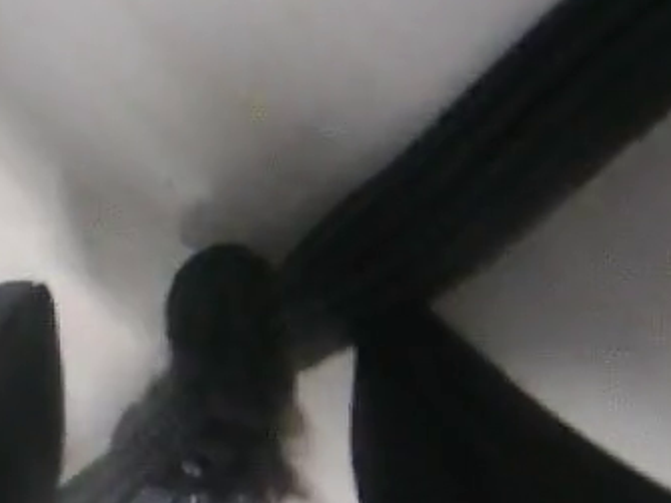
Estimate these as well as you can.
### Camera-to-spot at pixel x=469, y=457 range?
Its depth is about 8.2 cm.

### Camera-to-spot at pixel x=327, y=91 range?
Its depth is about 10.6 cm.

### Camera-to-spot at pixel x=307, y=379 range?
Its depth is about 14.1 cm.

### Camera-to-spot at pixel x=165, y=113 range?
Its depth is about 11.3 cm.

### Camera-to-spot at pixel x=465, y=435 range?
Its depth is about 8.5 cm.

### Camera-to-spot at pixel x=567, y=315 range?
Its depth is about 11.8 cm.

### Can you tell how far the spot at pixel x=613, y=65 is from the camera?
The camera is 9.6 cm from the spot at pixel x=613, y=65.

